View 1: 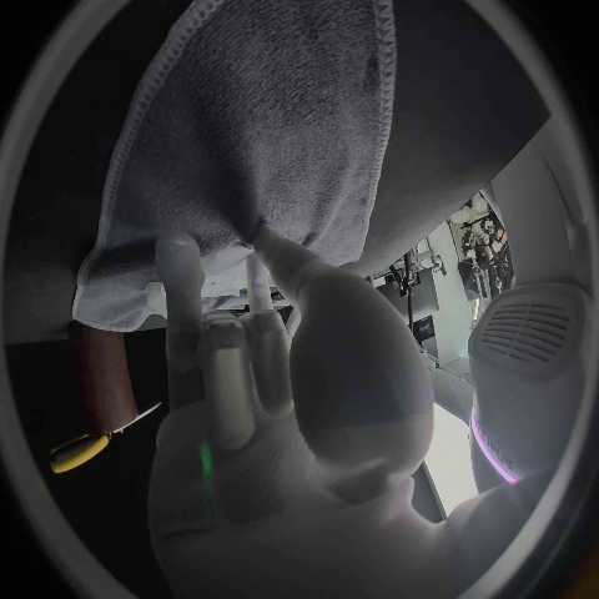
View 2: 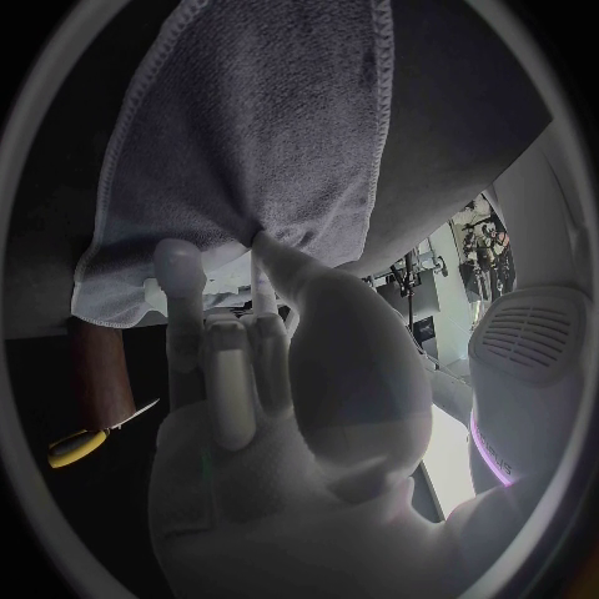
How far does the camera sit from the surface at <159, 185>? 51mm
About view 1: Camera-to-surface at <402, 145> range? 75mm
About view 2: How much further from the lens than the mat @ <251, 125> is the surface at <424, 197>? 90mm
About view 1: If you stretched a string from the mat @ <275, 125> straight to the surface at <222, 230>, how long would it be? 65mm
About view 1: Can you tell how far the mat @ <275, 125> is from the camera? 50mm
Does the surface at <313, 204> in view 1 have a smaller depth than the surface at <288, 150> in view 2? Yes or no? no
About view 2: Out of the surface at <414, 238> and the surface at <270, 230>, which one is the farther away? the surface at <414, 238>
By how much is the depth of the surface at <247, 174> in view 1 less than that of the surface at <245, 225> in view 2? 38mm
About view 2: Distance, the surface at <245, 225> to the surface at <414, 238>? 340mm
